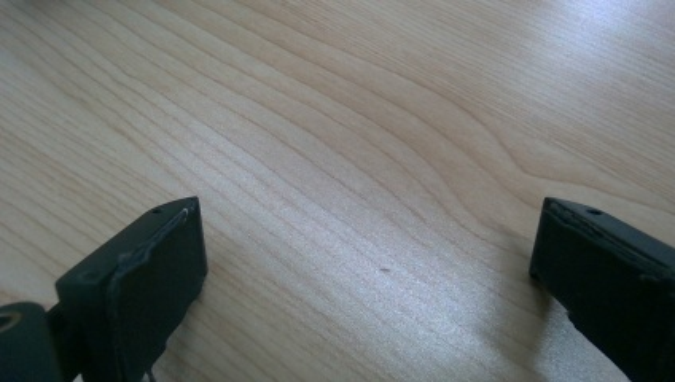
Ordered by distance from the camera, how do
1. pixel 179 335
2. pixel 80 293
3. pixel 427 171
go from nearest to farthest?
pixel 80 293 < pixel 179 335 < pixel 427 171

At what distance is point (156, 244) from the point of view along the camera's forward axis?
65mm

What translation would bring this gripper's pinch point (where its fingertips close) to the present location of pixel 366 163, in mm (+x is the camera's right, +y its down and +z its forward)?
(1, -16, 2)

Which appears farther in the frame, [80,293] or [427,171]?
[427,171]

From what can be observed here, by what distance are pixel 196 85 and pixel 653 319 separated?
5.60 inches

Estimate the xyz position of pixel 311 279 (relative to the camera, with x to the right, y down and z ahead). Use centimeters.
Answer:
(-0.7, 2.5, 9.7)

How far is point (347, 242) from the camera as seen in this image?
102mm

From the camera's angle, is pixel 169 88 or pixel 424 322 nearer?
pixel 424 322

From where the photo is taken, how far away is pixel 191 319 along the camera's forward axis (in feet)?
0.305

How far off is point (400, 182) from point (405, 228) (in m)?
0.016

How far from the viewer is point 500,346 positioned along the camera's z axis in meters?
0.089

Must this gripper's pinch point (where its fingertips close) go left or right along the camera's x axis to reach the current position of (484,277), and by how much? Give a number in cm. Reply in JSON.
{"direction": "right", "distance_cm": 3.3}

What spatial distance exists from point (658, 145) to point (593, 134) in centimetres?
2.1

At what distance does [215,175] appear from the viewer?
4.43 inches

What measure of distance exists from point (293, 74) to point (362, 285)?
8.3 centimetres

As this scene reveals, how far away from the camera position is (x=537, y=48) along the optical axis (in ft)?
0.454

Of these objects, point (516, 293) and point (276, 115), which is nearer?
point (516, 293)

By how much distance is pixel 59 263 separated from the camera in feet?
0.327

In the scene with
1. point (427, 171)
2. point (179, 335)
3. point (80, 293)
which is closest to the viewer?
point (80, 293)

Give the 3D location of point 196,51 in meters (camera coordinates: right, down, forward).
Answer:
(-0.056, -0.056, 0.138)

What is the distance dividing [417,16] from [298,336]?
0.439 ft

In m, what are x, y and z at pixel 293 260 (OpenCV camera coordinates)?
(-0.012, 0.020, 0.100)

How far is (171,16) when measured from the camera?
14.8 cm

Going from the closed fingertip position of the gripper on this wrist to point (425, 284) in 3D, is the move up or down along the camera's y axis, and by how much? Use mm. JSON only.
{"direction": "down", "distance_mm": 20}

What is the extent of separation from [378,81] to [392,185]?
4.4 centimetres

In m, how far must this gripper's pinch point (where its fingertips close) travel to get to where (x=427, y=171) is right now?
0.024

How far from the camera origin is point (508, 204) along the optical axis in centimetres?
10.7
